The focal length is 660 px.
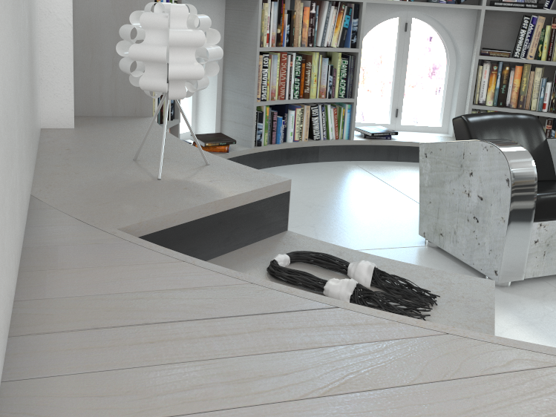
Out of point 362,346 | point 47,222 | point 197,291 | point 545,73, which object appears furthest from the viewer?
point 545,73

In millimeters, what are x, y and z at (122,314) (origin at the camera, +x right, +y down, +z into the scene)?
(-276, 188, 1178)

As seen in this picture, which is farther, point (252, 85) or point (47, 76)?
point (252, 85)

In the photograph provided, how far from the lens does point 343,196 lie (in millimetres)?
4361

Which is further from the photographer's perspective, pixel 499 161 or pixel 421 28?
pixel 421 28

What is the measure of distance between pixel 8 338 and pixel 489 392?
2.50 feet

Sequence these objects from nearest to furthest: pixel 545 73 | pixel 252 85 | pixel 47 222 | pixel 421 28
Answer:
pixel 47 222 < pixel 252 85 < pixel 545 73 < pixel 421 28

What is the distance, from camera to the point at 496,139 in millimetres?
3189

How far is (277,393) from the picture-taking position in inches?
38.7

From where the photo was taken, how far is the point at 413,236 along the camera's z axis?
3718mm

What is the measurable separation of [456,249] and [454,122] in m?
0.70

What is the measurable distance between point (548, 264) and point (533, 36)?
8.18ft

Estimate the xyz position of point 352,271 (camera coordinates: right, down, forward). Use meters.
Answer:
(0.20, 0.17, 1.80)

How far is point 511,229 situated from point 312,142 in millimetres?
2355

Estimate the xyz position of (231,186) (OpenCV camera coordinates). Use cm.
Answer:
(-14, -7, 198)

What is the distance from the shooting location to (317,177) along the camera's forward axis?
478 centimetres

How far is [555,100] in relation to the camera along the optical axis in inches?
198

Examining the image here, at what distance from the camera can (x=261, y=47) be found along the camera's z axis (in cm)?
459

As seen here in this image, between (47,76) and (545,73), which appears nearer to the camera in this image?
(47,76)

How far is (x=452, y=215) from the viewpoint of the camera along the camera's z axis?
3351 millimetres

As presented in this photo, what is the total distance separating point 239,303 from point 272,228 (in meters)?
0.84

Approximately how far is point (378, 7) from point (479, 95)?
3.58 feet

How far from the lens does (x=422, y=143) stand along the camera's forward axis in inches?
139
